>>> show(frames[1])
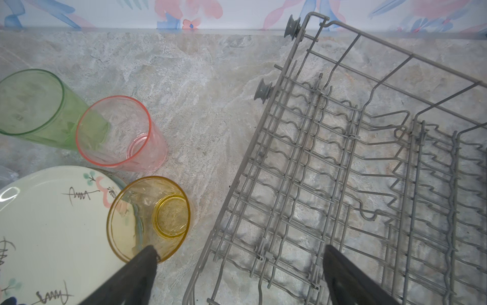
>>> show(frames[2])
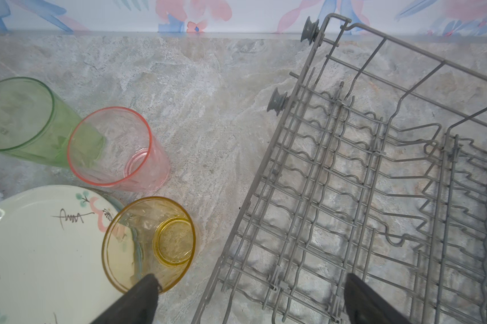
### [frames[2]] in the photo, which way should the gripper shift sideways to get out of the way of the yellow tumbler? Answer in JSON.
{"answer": "right"}

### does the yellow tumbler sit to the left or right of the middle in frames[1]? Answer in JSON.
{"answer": "left"}

